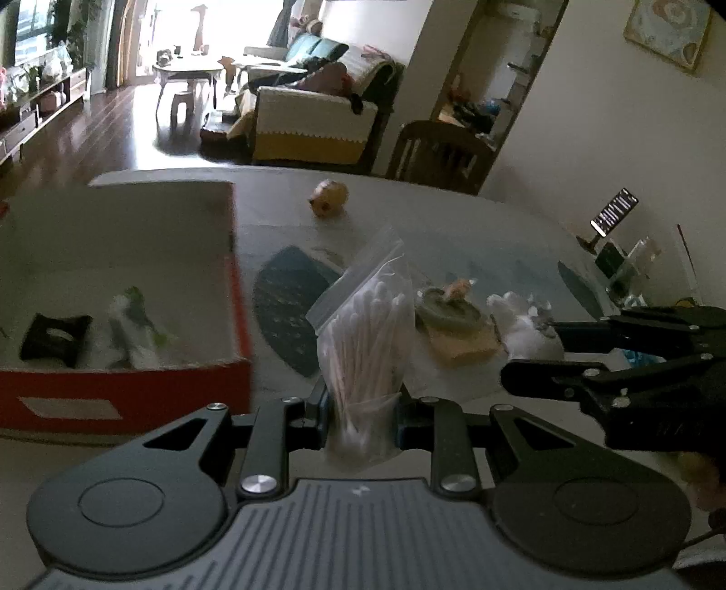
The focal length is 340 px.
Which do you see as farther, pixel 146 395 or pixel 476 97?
pixel 476 97

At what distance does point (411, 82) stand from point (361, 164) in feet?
2.149

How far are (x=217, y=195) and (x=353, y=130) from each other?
5.893 feet

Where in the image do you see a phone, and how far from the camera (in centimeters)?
(614, 211), 75.0 centimeters

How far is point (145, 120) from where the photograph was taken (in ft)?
7.707

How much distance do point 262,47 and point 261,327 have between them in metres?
4.712

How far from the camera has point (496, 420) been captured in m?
0.088

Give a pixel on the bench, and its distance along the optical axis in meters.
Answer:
[477,227], 0.648 meters

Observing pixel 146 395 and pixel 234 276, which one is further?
pixel 234 276

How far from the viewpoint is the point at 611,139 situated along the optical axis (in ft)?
2.547

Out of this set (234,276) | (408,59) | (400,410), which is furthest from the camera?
(408,59)

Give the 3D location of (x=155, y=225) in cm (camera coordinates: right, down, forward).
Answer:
(-21.8, -8.4, 31.2)

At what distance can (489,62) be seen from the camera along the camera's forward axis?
3.706m

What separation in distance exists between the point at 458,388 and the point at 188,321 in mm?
294

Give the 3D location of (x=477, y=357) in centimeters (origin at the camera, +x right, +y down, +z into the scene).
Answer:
(13.8, 6.2, 38.0)

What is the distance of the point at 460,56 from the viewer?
173.3 cm

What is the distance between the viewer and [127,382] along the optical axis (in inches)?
6.42

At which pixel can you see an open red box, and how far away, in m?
(136, 395), 0.177 m

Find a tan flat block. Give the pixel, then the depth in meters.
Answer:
[462, 346], 0.370 meters

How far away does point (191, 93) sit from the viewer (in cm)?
253.9

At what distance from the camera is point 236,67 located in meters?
2.963
